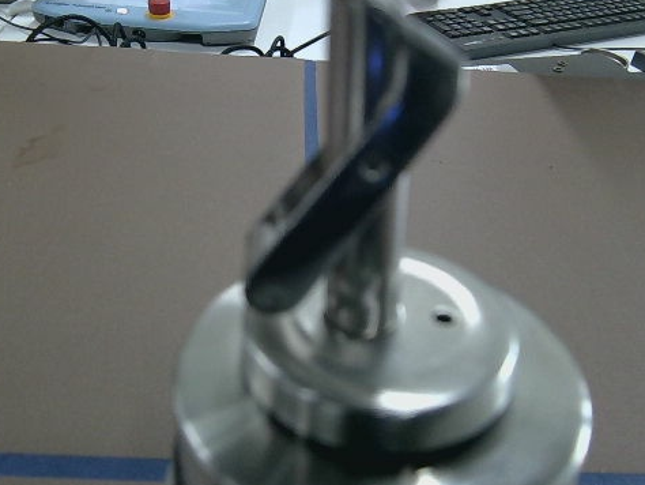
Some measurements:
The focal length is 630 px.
Estimate the camera's range to the shiny silver pourer cap at pixel (377, 401). Report lengths in millimeters. A rough figure will do. Spell it out.
One hundred thirty-seven millimetres.
Need the closer of pixel (463, 447) and pixel (610, 22) to the camera.
Pixel (463, 447).
Need the farther of pixel (108, 311) and pixel (189, 132) from the camera.
Pixel (189, 132).
Taking pixel (267, 395) as the reference, how far behind it is pixel (238, 316) in depth? Report lengths in millimeters. A rough figure will do. Spell it out.
Twenty-seven millimetres.
Estimate the distance from the camera to pixel (340, 309). Report lengths in millimeters. A rough figure will do. Spell it out.
One hundred fifty-one millimetres.
